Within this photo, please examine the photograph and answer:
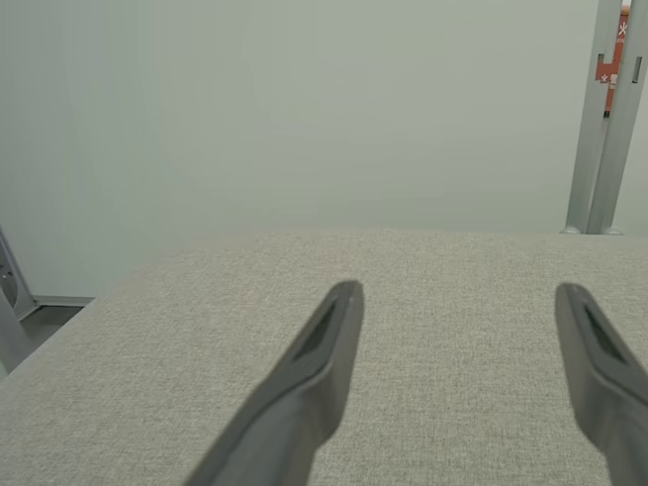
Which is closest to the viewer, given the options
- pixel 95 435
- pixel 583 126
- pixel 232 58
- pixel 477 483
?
pixel 477 483

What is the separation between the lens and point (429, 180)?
0.753 meters

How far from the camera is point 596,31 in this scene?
0.601 m

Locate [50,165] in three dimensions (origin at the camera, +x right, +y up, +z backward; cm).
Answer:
(-42.5, 12.2, -89.7)

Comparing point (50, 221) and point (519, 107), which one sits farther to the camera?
point (50, 221)

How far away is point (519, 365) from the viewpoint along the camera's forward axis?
269 mm

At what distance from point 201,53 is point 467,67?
37.5cm

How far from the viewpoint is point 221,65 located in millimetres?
754

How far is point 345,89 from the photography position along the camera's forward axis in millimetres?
723

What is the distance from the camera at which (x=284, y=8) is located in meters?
0.696

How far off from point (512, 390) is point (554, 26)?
0.559m

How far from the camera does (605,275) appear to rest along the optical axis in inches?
13.72

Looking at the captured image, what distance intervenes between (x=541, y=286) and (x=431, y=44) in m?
0.447

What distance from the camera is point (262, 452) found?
7.0 centimetres

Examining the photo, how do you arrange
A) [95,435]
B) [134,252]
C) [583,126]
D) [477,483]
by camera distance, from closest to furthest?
1. [477,483]
2. [95,435]
3. [583,126]
4. [134,252]

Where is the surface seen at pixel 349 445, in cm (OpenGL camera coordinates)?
(1.3, -10.2, -24.2)

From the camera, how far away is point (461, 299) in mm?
340

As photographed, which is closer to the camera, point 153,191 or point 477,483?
point 477,483

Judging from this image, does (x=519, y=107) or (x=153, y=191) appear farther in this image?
(x=153, y=191)

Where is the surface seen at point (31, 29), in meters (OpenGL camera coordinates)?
(-0.402, 0.300, -0.796)

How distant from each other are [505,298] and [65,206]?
81.6 cm

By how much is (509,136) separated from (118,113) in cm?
58.9

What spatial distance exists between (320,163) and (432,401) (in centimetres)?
57.1
